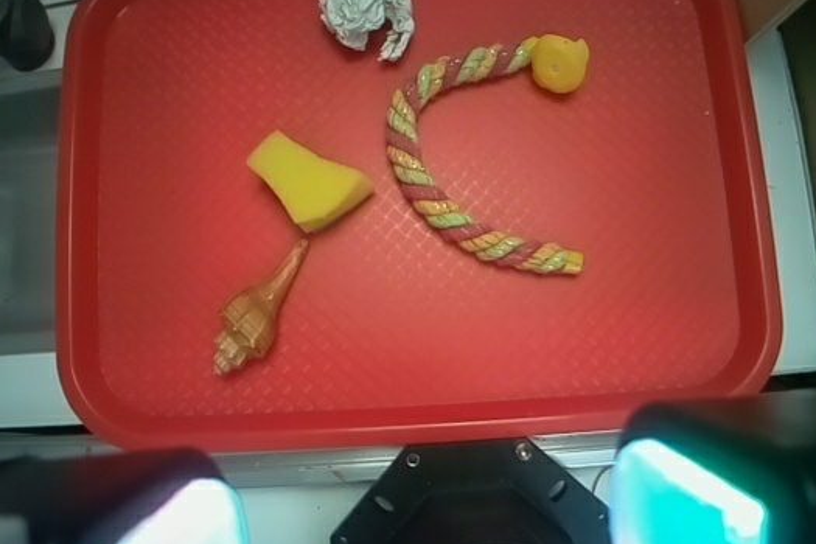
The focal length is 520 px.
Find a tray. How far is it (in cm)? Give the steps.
Pixel: (491, 338)
Endpoints: (60, 207), (761, 166)
Size in the image = √((761 − 60)² + (207 − 166)²) = 702 px
Actual size ≈ 41.3 cm
Depth = focal length × actual size ÷ size in the image = 520 × 41.3 ÷ 702 = 30.6 cm
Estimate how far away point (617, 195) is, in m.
0.300
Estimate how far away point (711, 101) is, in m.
0.306
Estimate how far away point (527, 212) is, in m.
0.297
